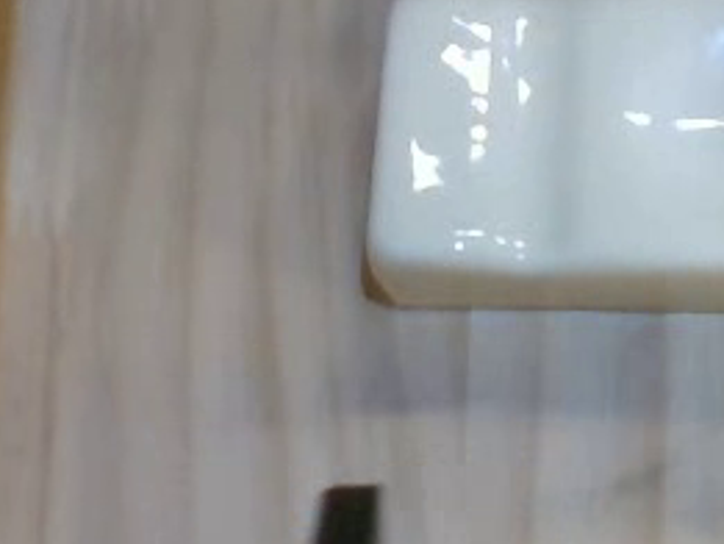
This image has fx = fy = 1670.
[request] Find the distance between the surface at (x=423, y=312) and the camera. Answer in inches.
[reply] 9.7
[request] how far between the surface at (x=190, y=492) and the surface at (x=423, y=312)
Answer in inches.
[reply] 1.7
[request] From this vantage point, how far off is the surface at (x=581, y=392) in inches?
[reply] 9.4
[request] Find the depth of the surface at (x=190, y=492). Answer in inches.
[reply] 9.8
